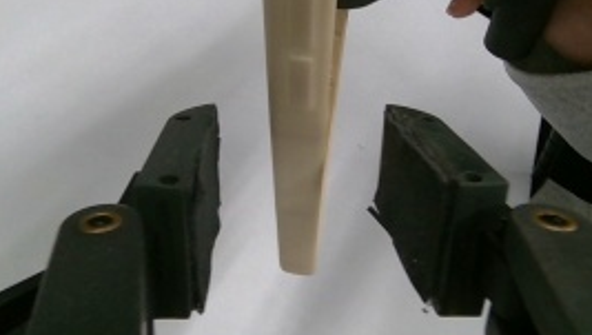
which of the surface at [114, 69] and the surface at [451, 165] does the camera see from farther away -> surface at [114, 69]
Say the depth of the surface at [56, 36]. Measure in centimeters. -> 25.4
need distance the surface at [460, 176] to the surface at [56, 36]
Measure in centimeters. -> 24.6
From the camera's viewpoint, is the surface at [460, 176] closer in than the surface at [134, 47]? -> yes
Tell me how far into the scene the surface at [360, 229] sits, measured from the camera. Measure in centimeters. -> 26.8
If I'm looking through this camera, how far away is the surface at [380, 74]? Measure in centimeters. -> 36.3
Could you tell me how far apart the surface at [134, 47] and the surface at [360, 229] really are? Measure in centimeters. -> 16.6
